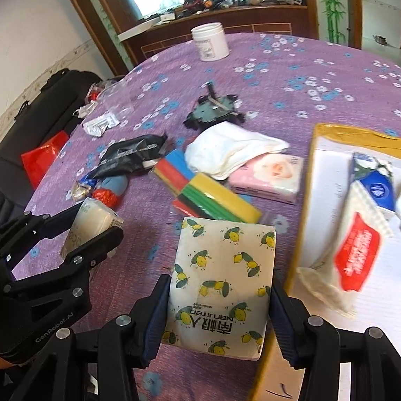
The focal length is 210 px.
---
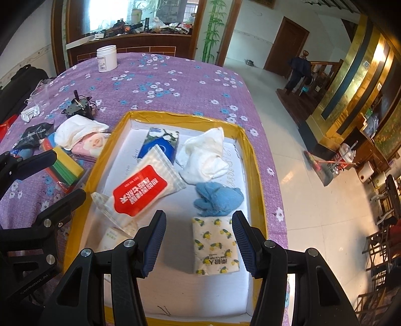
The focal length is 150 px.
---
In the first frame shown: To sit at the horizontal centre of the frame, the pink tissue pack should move left.
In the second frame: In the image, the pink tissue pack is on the left.
